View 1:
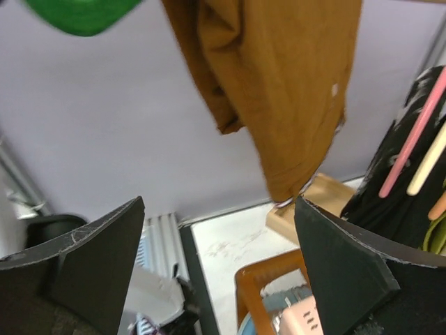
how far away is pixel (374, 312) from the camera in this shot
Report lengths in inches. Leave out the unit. 2.9
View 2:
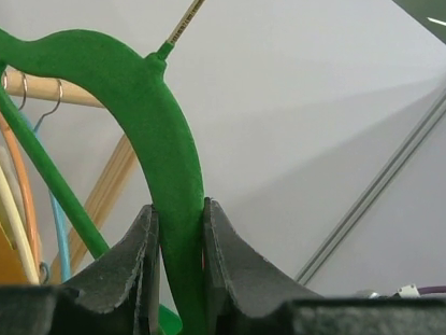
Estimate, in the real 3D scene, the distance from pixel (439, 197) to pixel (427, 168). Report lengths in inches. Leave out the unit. 3.1
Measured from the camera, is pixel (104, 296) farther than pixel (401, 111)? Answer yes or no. no
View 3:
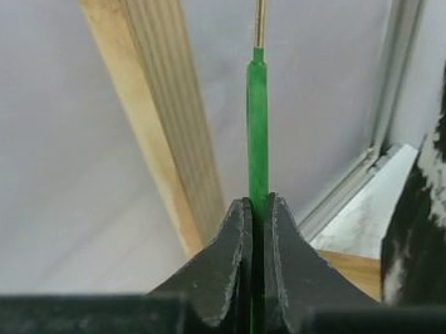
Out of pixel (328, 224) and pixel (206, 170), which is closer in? pixel (206, 170)
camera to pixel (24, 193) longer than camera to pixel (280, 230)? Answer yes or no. yes
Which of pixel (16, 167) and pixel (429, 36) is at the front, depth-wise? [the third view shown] pixel (16, 167)
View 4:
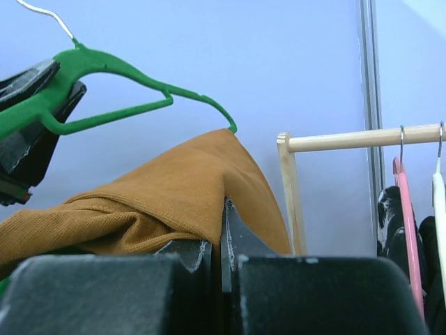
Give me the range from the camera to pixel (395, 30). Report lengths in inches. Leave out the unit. 26.0
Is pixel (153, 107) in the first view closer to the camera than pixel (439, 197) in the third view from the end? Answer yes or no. yes
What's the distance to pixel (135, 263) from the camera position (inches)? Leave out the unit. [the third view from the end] 3.5
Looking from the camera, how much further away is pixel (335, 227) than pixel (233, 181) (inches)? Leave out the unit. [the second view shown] 8.1
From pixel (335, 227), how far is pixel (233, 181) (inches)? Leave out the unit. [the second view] 14.7
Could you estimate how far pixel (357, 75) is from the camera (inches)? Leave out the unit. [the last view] 28.7
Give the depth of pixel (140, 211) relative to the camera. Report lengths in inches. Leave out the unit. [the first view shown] 5.8
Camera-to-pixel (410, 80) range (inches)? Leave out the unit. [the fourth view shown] 26.2
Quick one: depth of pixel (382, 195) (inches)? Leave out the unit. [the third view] 28.1
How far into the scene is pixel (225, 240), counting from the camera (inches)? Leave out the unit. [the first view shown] 29.0
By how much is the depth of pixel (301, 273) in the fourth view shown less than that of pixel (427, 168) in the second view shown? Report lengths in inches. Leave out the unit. 40.6
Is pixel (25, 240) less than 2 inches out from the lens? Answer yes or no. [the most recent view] no
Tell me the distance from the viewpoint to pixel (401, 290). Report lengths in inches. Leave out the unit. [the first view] 2.4
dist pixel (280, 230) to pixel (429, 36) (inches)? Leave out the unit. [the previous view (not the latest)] 22.0
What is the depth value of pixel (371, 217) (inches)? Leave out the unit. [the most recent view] 32.6
